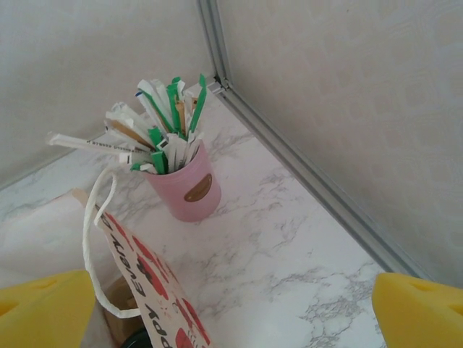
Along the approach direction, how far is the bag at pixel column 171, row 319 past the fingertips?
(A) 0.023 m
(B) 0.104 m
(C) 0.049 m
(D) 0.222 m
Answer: (B) 0.104 m
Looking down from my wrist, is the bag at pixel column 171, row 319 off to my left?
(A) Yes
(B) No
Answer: (A) Yes
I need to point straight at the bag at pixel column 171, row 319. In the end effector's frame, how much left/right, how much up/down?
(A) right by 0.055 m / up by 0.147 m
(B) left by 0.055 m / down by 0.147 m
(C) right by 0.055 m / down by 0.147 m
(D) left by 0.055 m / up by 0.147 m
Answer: (B) left by 0.055 m / down by 0.147 m
